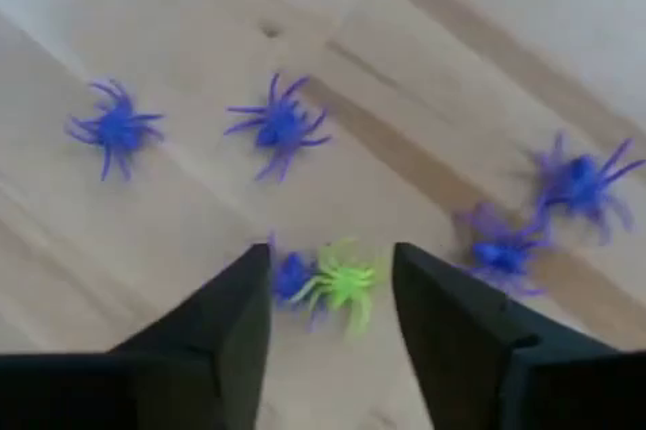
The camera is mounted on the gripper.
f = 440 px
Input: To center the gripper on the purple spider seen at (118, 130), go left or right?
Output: left
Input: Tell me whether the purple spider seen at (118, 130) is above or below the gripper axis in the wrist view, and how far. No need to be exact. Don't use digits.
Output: up two centimetres
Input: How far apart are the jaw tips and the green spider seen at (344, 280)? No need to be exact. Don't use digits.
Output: four centimetres
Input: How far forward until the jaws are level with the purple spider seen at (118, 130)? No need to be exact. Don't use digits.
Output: five centimetres
